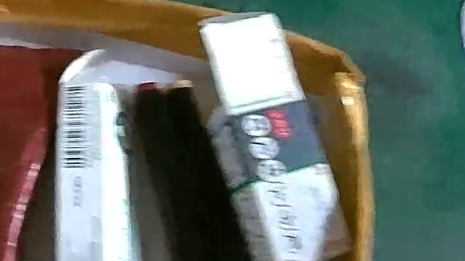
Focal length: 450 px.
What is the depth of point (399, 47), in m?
0.274
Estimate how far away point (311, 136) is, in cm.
18.7
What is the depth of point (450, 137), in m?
0.252
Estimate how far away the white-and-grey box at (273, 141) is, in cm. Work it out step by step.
Physical size ≈ 4.5 cm
Edge pixels: (218, 158), (316, 128)
Size in the image = sqrt((316 - 218)^2 + (158 - 128)^2) = 102 px
Distance from the camera = focal length * physical size / size in the image = 450 * 4.5 / 102 = 19.9 cm
